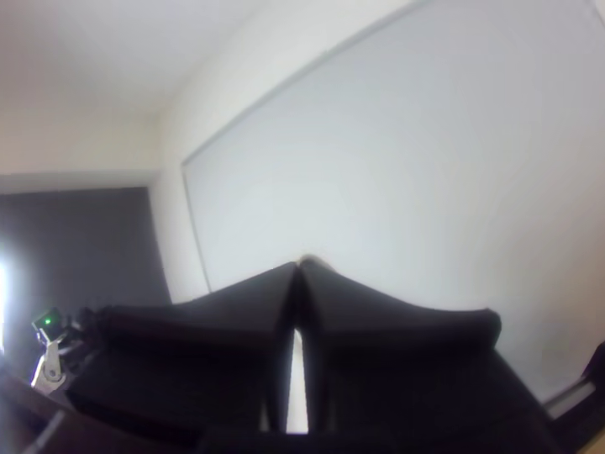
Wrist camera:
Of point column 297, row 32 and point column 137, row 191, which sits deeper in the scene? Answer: Point column 137, row 191
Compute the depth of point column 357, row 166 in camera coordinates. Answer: About 31.9 inches
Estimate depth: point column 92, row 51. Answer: About 30.2 inches
